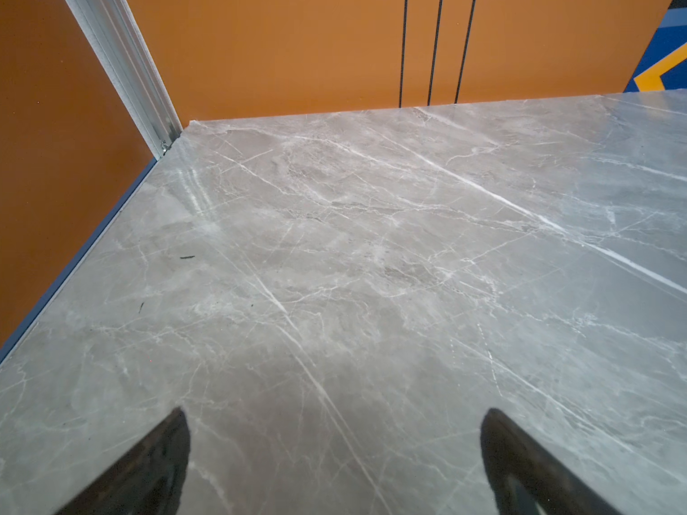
Pixel (650, 318) lies at roughly 7.3 inches from the camera.
Pixel (59, 242) is more remote from the camera than pixel (15, 241) by 1.5 inches.
Between pixel (407, 508) and pixel (380, 177), the object deeper in the scene is pixel (380, 177).
